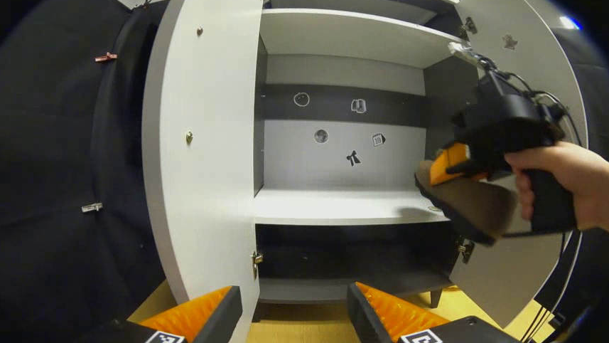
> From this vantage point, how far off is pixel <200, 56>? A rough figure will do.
Around 15 cm.
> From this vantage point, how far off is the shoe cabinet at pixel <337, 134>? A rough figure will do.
Around 64 cm.
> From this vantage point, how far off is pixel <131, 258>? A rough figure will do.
Around 74 cm.
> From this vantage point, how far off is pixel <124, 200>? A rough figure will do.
Around 75 cm.
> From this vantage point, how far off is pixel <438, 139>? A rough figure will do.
Around 57 cm.
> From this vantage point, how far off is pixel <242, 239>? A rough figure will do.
Around 30 cm.
